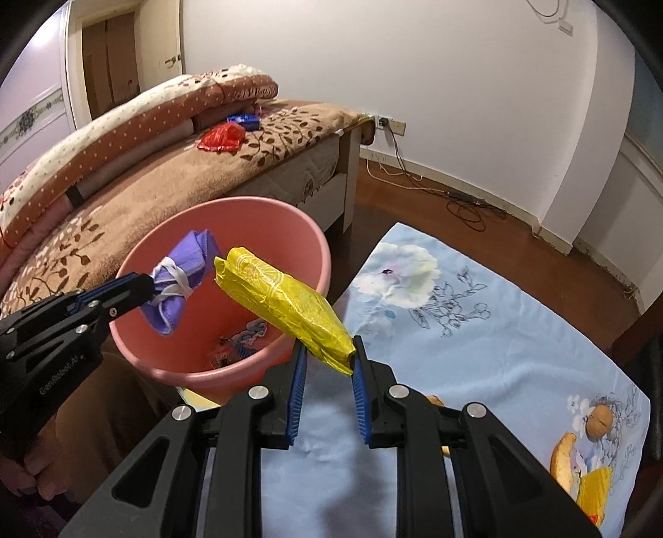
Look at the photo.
(1) Figure out whether the bed at column 137, row 195 or the light blue floral cloth at column 477, row 331 is nearer the camera.
Solution: the light blue floral cloth
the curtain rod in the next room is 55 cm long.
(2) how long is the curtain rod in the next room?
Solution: 55 cm
(3) I'm trying to figure out how much farther back the bin at column 298, row 232 is than the crumpled yellow wrapper at column 286, row 302. Any idea, in cm? Round it. Write numbers in words.
Solution: fifteen centimetres
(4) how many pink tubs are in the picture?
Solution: there is one pink tub.
(5) is the spot at pixel column 474, row 102 nearer to camera compared to the spot at pixel column 497, row 217
Solution: yes
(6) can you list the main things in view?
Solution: bed, pink tub, yellow wrapper, purple wrapper, blue floral cloth, walnut, cables, grippers
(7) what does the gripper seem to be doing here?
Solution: putting wrappers into a tub
